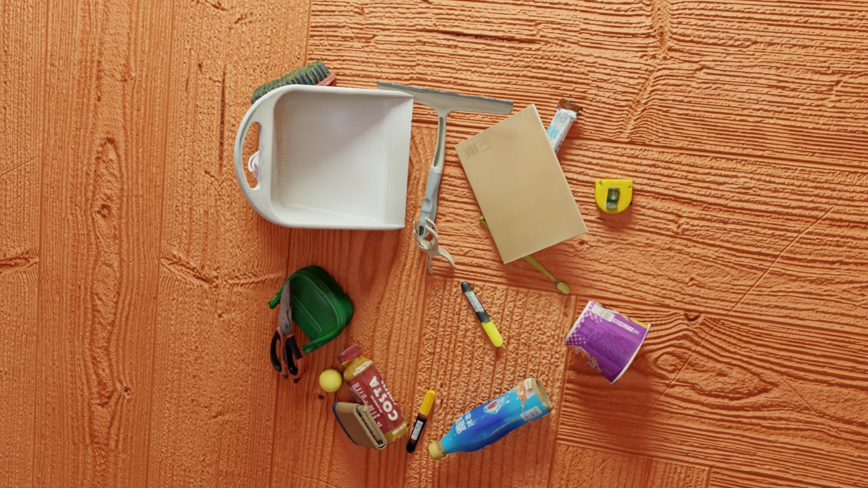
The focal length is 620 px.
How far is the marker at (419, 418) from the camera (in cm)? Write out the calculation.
Edge pixels: (433, 390), (408, 452)
Physical size across the line of sight: about 11.7 cm
Size in pixels = sqrt((433 - 408)^2 + (452 - 390)^2) = 67 px
Depth = focal length * physical size / size in pixels = 620 * 11.7 / 67 = 108.3 cm
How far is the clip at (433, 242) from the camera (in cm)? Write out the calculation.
Edge pixels: (428, 217), (452, 266)
Physical size across the line of sight: about 8.9 cm
Size in pixels = sqrt((452 - 428)^2 + (266 - 217)^2) = 55 px
Depth = focal length * physical size / size in pixels = 620 * 8.9 / 55 = 100.3 cm
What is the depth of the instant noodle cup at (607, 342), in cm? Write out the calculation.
Edge pixels: (649, 325), (611, 383)
Physical size across the line of sight: about 10.9 cm
Size in pixels = sqrt((649 - 611)^2 + (383 - 325)^2) = 69 px
Depth = focal length * physical size / size in pixels = 620 * 10.9 / 69 = 97.9 cm
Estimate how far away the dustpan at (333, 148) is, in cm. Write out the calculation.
Edge pixels: (233, 157), (408, 157)
Physical size across the line of sight: about 26.0 cm
Size in pixels = 408 - 233 = 175 px
Depth = focal length * physical size / size in pixels = 620 * 26.0 / 175 = 92.1 cm
